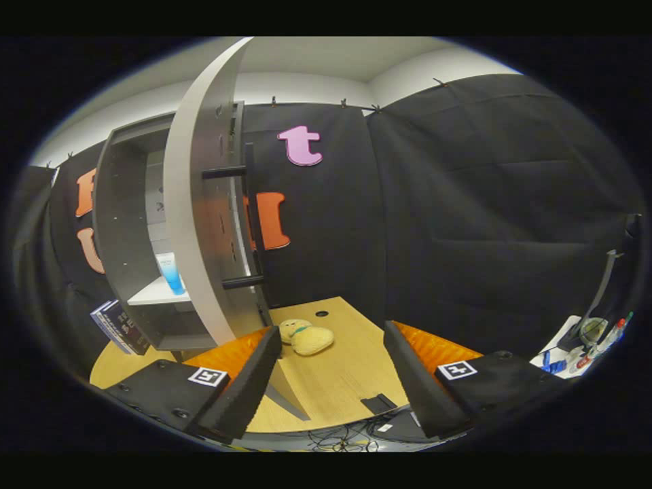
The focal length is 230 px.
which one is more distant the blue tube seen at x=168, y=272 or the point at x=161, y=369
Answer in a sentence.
Seen from the camera, of the blue tube seen at x=168, y=272 and the point at x=161, y=369 the further one is the blue tube seen at x=168, y=272.
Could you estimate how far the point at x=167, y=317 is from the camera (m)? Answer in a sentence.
From where the picture was taken, the point at x=167, y=317 is about 0.598 m away.
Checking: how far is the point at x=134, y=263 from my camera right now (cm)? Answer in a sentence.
From where the picture was taken, the point at x=134, y=263 is about 48.3 cm away.
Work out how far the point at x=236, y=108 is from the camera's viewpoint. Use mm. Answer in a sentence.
The camera sees the point at x=236, y=108 at a depth of 476 mm.
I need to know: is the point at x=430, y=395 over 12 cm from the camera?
No
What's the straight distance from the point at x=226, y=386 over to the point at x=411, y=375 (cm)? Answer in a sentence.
The estimated distance from the point at x=411, y=375 to the point at x=226, y=386 is 8.7 cm.
